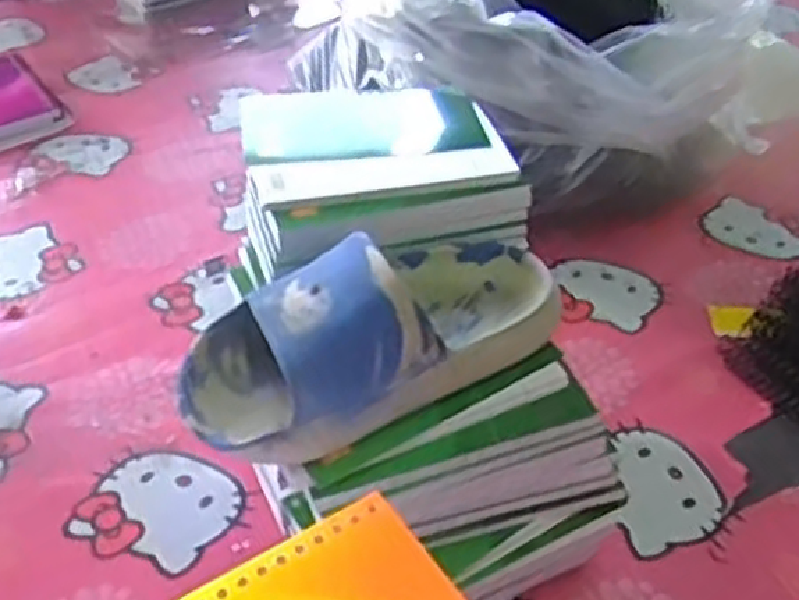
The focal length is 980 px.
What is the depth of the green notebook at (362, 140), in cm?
53.1
